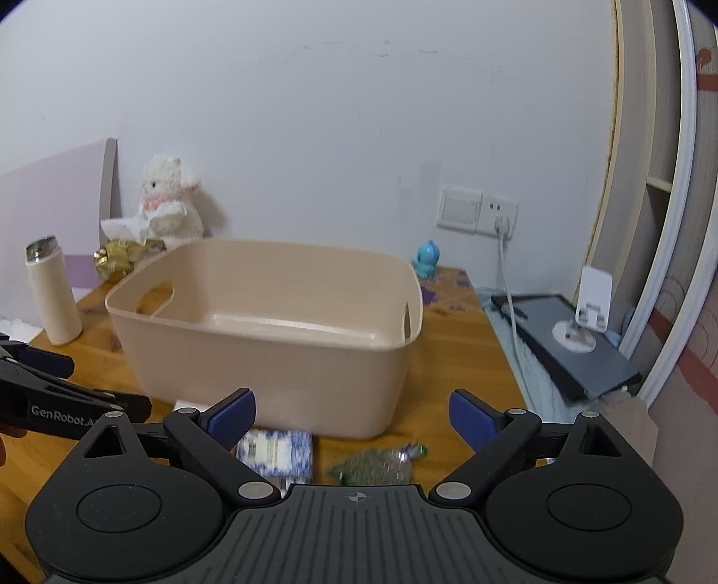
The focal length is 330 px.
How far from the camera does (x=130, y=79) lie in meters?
0.504

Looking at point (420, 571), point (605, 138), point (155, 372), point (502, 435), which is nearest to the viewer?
point (420, 571)

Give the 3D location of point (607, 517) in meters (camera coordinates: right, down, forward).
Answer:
(0.045, 0.037, 0.040)

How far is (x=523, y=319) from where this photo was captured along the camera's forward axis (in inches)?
23.79

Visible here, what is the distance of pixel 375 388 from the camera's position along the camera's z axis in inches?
9.83

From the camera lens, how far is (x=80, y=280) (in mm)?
648

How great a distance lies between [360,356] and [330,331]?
21.6 centimetres

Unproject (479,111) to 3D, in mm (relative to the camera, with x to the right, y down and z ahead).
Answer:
(236, -400, 546)

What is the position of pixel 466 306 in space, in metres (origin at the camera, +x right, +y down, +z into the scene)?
(0.183, -0.012, 0.559)

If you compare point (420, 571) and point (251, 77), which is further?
point (251, 77)

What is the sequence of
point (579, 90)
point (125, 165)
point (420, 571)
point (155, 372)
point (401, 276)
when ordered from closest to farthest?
point (420, 571) → point (155, 372) → point (401, 276) → point (579, 90) → point (125, 165)

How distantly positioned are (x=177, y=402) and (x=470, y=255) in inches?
24.97

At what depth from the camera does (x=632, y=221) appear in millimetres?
586

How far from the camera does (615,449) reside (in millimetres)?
62

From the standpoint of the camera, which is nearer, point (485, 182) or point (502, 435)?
point (502, 435)

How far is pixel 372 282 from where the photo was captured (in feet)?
1.346

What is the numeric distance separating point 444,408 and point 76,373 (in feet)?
1.497

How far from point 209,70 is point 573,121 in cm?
78.6

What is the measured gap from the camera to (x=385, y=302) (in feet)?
1.352

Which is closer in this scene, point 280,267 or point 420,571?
point 420,571

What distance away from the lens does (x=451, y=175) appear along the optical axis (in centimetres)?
62.1

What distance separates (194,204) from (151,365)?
1.782 ft

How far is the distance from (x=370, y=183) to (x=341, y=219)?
0.097 metres
